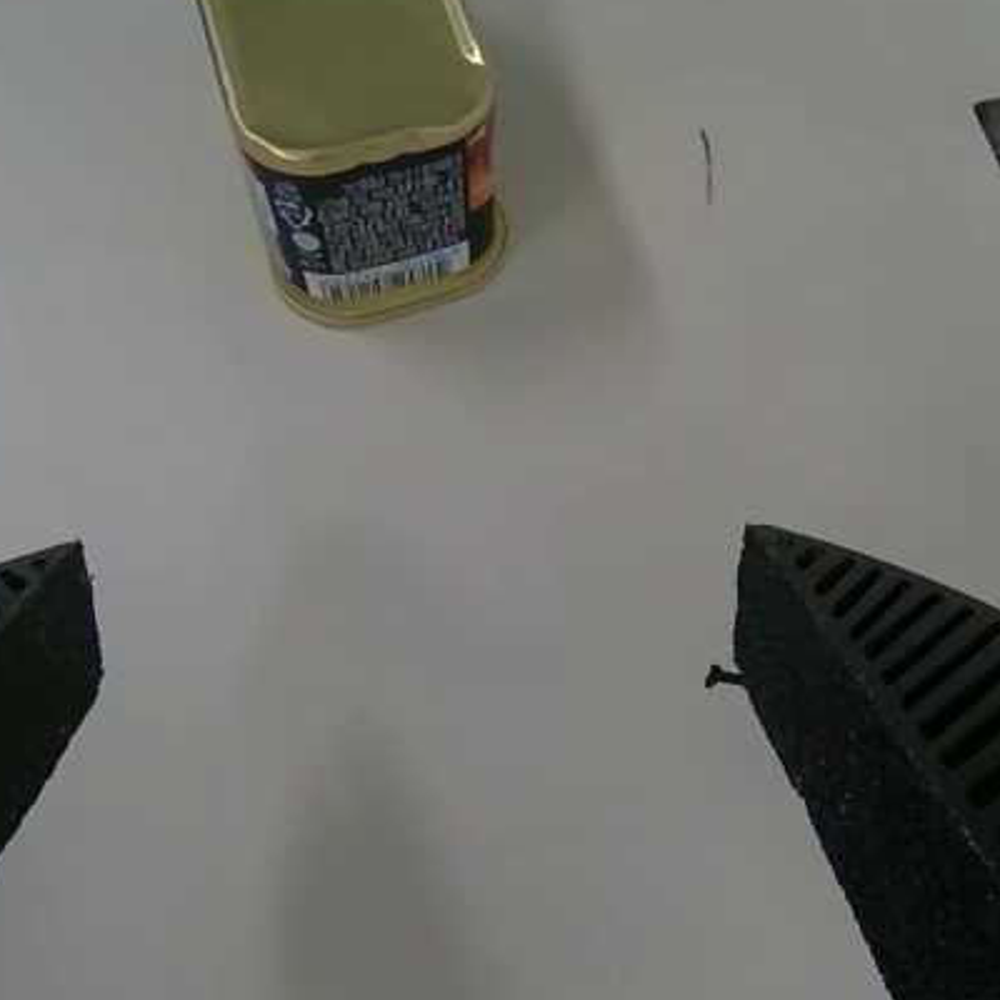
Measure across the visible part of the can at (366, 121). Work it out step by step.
Real span ~ 5.0 cm
Endpoints: (243, 155), (491, 87)
Apparent span = sqrt((491 - 243)**2 + (155 - 87)**2) = 257 px
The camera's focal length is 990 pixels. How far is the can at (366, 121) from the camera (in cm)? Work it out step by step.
Depth = focal length * real span / apparent span = 990 * 5.0 / 257 = 19.3 cm
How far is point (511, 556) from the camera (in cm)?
21.3
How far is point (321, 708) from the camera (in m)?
0.202
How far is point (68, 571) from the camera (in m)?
0.114
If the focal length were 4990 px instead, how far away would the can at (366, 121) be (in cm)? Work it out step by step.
Depth = focal length * real span / apparent span = 4990 * 5.0 / 257 = 97.1 cm
